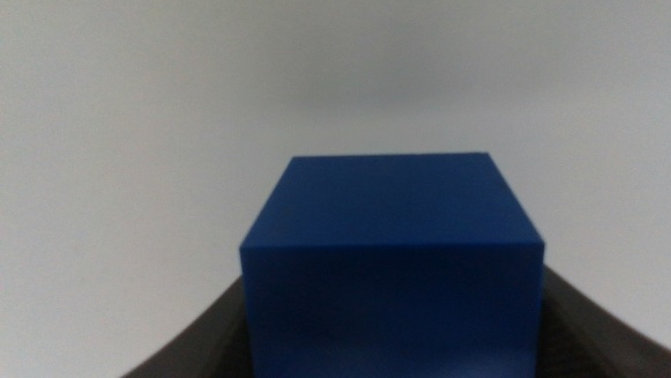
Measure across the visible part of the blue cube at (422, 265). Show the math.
True size ~ 5.1 cm
Opposite edges: (243, 268), (542, 264)
Size in the image = sqrt((542 - 243)**2 + (268 - 264)**2) = 299 px
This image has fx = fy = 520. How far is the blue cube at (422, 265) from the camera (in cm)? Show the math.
Distance from the camera = focal length * true size / size in the image = 520 * 5.1 / 299 = 8.9 cm
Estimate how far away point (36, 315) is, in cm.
23.1
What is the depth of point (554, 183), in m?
0.204
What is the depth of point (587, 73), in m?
0.193
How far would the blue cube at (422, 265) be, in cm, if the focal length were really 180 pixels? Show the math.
Distance from the camera = focal length * true size / size in the image = 180 * 5.1 / 299 = 3.1 cm
